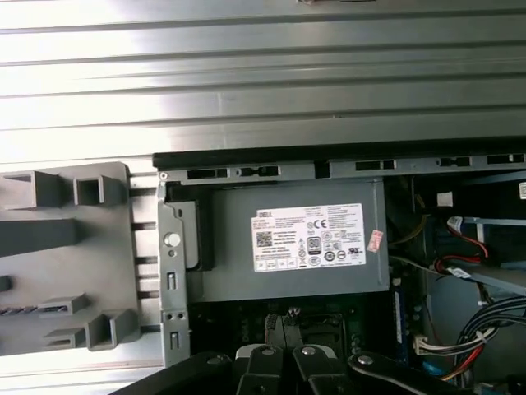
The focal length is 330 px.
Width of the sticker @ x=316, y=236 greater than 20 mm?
yes
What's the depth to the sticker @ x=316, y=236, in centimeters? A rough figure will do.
23 cm
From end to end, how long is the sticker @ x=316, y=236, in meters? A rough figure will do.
0.08 m
